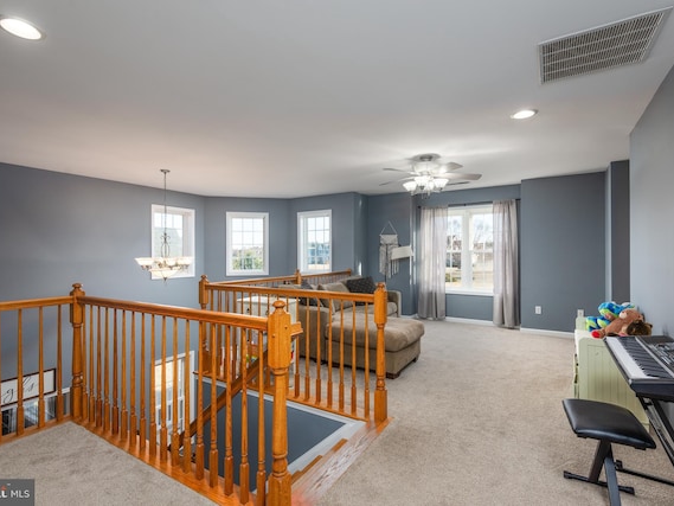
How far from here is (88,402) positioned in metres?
2.74

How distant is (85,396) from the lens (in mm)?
2765

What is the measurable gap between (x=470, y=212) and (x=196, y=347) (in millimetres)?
5400

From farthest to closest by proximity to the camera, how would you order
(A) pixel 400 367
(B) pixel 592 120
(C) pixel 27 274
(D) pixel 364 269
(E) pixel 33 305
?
(D) pixel 364 269 → (C) pixel 27 274 → (A) pixel 400 367 → (B) pixel 592 120 → (E) pixel 33 305

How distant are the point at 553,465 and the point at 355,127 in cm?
287

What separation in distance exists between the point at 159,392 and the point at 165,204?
3.13 m

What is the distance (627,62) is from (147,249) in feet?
20.4

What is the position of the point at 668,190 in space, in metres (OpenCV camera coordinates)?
(2.19, -0.42, 2.40)

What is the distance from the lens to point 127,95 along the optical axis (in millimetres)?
2487

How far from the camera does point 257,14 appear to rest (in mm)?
1683

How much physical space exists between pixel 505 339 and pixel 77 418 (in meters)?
5.12

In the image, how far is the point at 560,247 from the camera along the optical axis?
5.41m

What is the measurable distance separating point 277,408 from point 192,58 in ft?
6.50

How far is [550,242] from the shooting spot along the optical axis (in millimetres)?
5472

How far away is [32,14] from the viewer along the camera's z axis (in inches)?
65.0

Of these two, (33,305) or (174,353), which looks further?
(33,305)

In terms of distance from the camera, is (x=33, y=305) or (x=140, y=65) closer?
(x=140, y=65)

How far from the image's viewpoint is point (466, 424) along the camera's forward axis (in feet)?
8.91

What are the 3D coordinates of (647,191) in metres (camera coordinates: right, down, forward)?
(2.45, -0.49, 2.86)

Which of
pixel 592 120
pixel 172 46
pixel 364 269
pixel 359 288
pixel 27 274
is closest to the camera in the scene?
pixel 172 46

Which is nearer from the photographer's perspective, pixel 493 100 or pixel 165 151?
pixel 493 100

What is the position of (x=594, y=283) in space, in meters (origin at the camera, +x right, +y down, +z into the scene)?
(3.73, 0.45, 5.24)

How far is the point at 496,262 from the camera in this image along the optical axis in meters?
6.06
